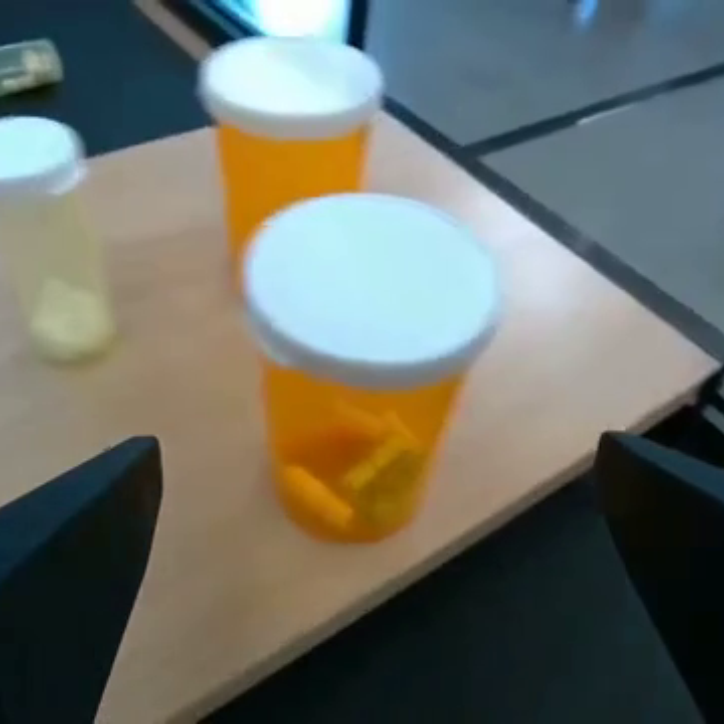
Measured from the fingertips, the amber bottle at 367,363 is 2.0 centimeters away.
